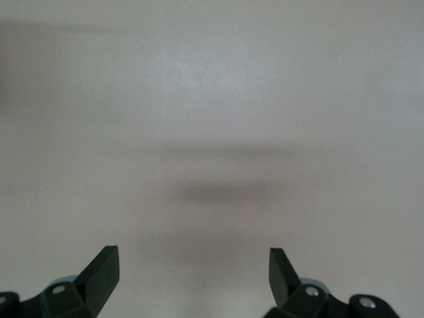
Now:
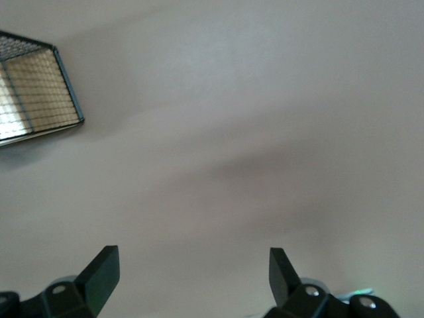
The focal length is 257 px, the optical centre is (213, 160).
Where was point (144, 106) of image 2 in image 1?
[61, 113]
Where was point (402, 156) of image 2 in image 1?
[281, 233]
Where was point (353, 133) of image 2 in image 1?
[245, 200]
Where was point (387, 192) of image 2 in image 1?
[262, 261]
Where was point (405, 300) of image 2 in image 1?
out of view
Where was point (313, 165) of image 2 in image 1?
[204, 217]
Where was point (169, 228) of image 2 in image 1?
[51, 236]
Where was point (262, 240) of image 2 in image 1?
[139, 273]
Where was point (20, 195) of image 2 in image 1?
out of view
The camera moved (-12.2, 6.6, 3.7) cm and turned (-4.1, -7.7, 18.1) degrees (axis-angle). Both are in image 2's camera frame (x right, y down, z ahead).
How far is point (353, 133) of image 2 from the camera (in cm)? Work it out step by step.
Same point in image 1: (245, 200)
Lens distortion: small
With the camera's turn undone = (245, 200) rotated by (4.1, 7.7, -18.1) degrees = (288, 165)
Shift in x = 288 − 353 = -65 px
Pixels from centre = 288 − 213 = 75 px
Depth = (focal length × move right − pixels from centre × move ahead) / shift = (257 × (-12.2) − 75 × 3.7) / (-65) = (-3135.4 − 277.5) / (-65) = -3412.9 / (-65) = 52.5 cm
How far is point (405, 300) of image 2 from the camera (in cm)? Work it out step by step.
Same point in image 1: out of view, so can't triangulate
Estimated depth ≈ 61.5 cm
